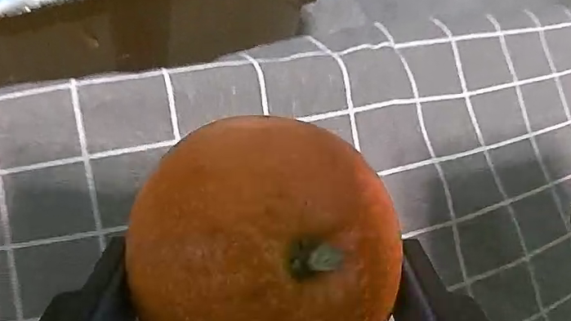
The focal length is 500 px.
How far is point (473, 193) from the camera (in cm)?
24.4
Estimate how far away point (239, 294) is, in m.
0.08
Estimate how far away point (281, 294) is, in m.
0.08
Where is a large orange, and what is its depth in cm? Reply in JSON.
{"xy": [262, 244], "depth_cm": 8.5}
